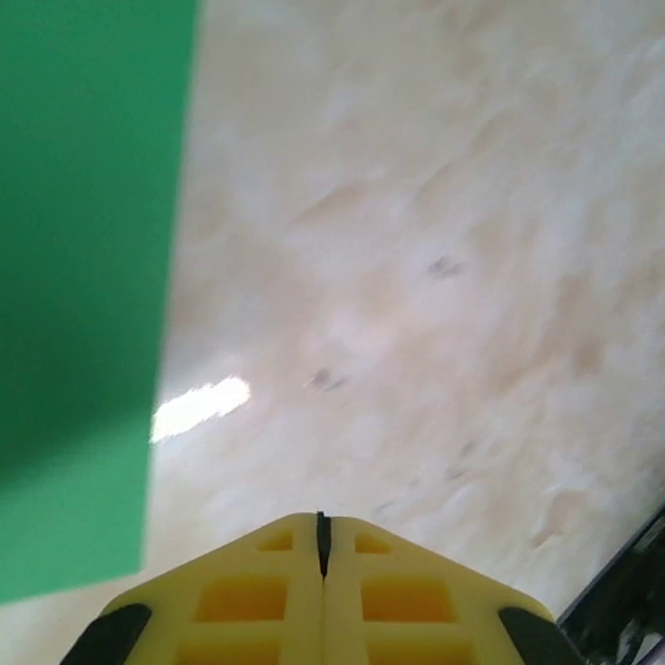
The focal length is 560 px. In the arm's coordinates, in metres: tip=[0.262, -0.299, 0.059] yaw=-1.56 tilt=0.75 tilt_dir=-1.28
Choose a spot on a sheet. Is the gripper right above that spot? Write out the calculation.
Sheet: at (16, 280)
Where the gripper would land: (188, 451)
Gap right in the picture ~ -0.031 m
Gap up in the picture ~ 0.042 m
Picture right, in the arm's axes = (cos(yaw), sin(yaw)) = (cos(-1.56), sin(-1.56)) = (0.011, -1.000)
Picture up, in the arm's axes = (-sin(yaw), cos(yaw)) = (1.000, 0.011)
Move = gap right * picture right + gap up * picture up = -0.031 * (0.011, -1.000) + 0.042 * (1.000, 0.011) = (0.042, 0.031) m
Goal = tip + move = (0.262, -0.299) + (0.042, 0.031) = (0.304, -0.268) m
Distance to move = sqrt(0.042**2 + 0.031**2) = 0.052 m
Lined up (within 0.02 m)? 0.052 >= 0.02, so no
